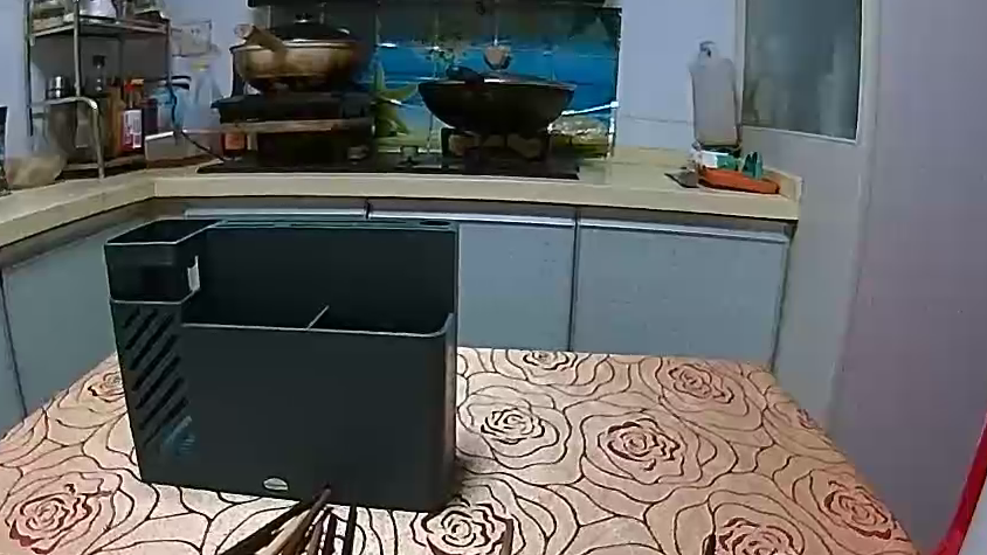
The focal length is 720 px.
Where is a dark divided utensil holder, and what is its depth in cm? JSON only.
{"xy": [283, 356], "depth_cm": 40.3}
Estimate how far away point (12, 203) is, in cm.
104.5
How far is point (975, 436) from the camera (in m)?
0.943
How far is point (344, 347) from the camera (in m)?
0.396
